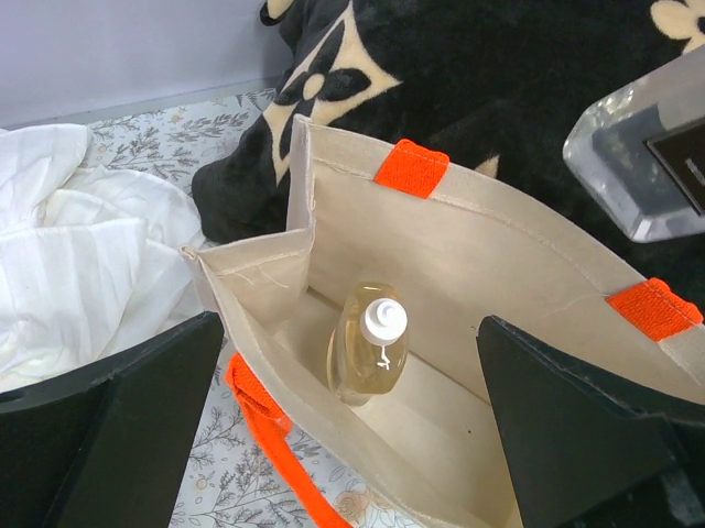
How far must you still advance to be level with the white cloth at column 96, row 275?
=> 18.4 centimetres along the approach axis.
Which side of the fingers is the canvas bag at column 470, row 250 on, and how far over?
=> For the canvas bag: 9.0 centimetres to the right.
how far forward must the claw go to be level with the white cap
=> About 7.8 centimetres.
The canvas bag: still ahead of the fingertips after they advance 5.8 centimetres in the direction they face?
=> yep
What lateral correction lines the TCP up with the white cap?
=> Best guess: 2.2 centimetres to the right.
How far do I shift left or right to line up with the white cloth?
=> From here, 25.2 centimetres to the left.
